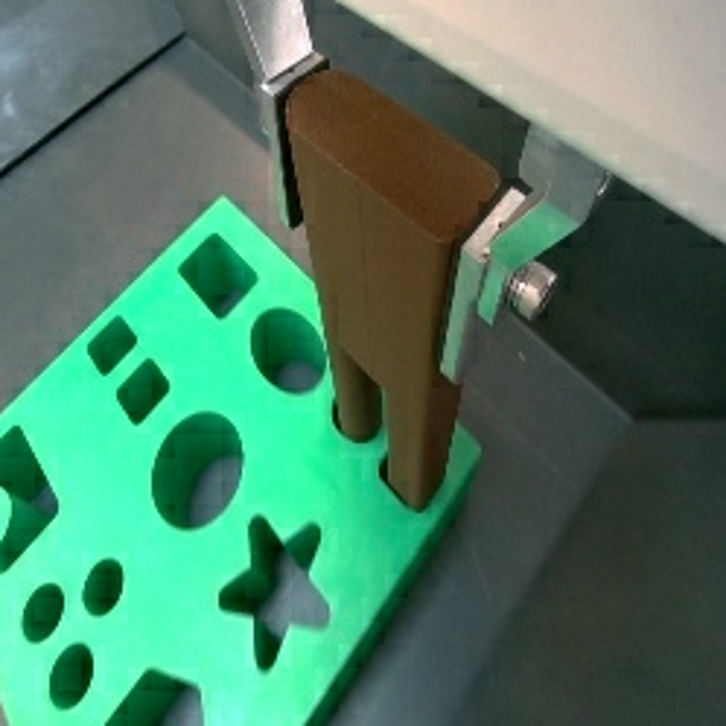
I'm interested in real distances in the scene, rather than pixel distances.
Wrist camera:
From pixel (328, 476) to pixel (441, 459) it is 69 mm.
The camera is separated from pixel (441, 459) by 210 mm.
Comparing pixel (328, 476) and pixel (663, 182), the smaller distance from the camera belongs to pixel (663, 182).
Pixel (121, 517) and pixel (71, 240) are 258 mm apart.
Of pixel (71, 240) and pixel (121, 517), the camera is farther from pixel (71, 240).
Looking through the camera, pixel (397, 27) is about 83 mm away.
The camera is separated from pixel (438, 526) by 249 mm.
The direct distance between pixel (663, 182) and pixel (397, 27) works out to 49 mm.
